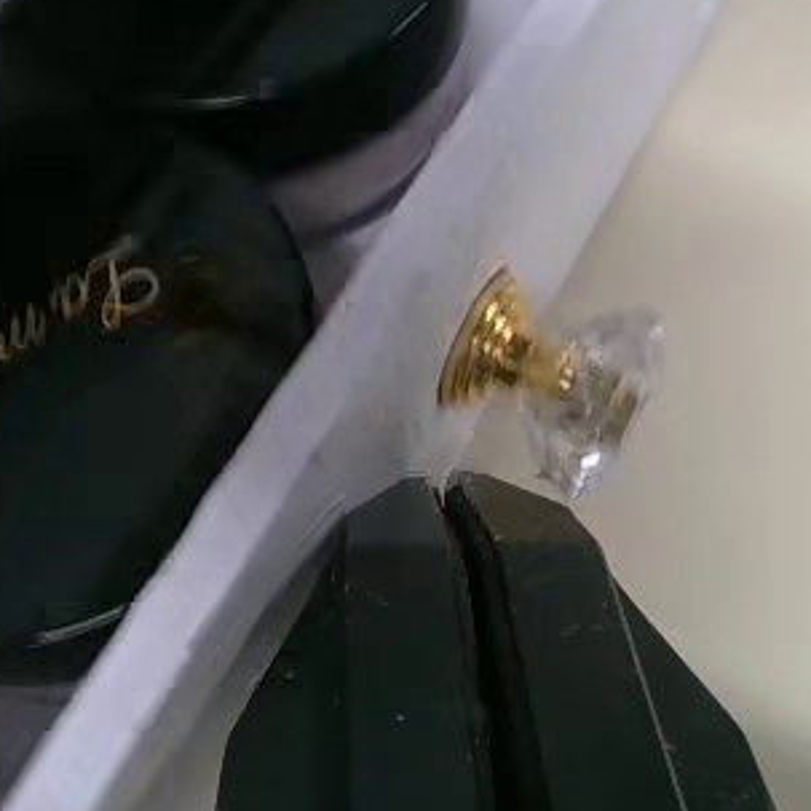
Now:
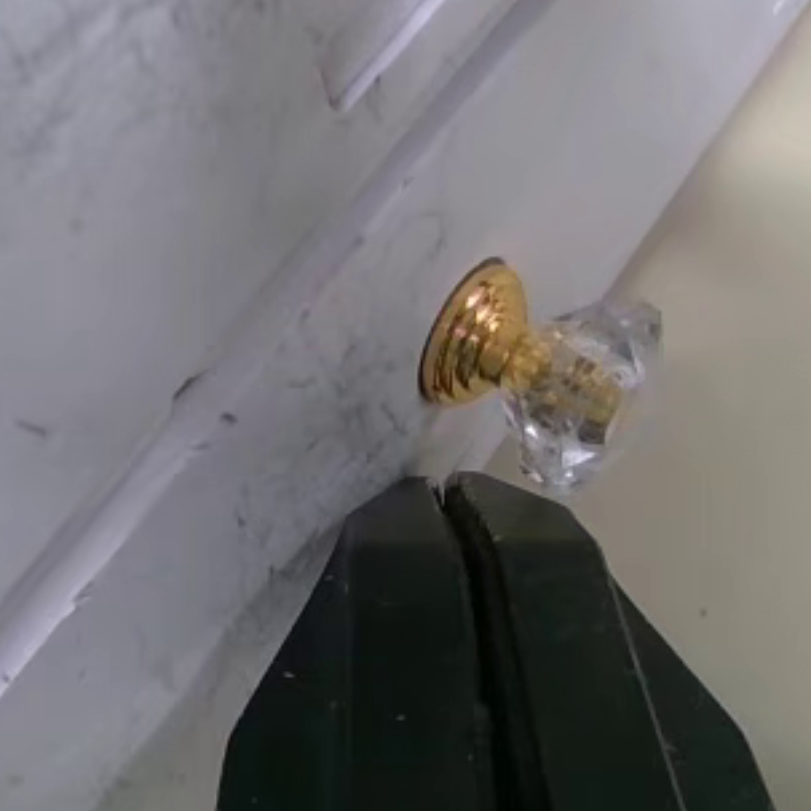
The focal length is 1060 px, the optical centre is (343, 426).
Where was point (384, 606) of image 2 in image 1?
on the gripper
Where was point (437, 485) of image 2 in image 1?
on the gripper
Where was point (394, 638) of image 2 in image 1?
on the gripper
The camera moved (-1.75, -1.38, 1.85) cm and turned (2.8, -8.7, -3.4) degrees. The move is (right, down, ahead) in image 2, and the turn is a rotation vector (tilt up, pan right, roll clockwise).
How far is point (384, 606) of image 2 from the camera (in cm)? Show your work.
Match in image 1: it moves with the camera, so can't triangulate
Depth by eye ≈ 7.5 cm
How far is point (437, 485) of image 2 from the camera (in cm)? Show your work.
Match in image 1: it moves with the camera, so can't triangulate
Depth by eye ≈ 10.4 cm
